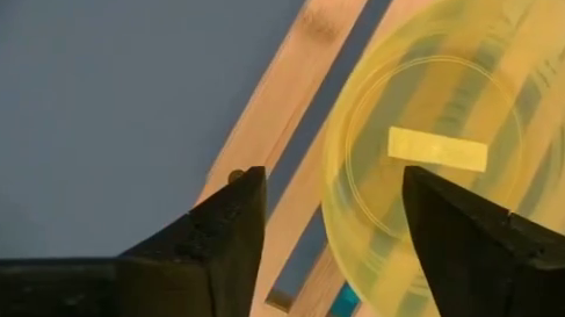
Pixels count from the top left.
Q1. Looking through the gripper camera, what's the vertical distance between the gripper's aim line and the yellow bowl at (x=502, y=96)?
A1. up 0.5 cm

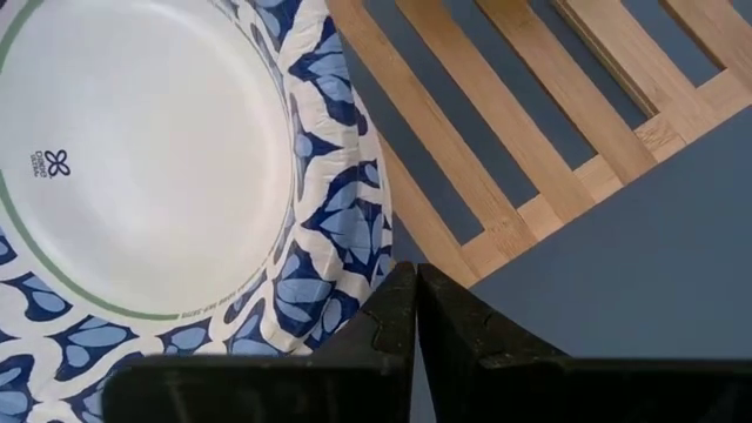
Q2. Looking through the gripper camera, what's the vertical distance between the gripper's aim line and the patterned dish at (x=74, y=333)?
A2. down 2.8 cm

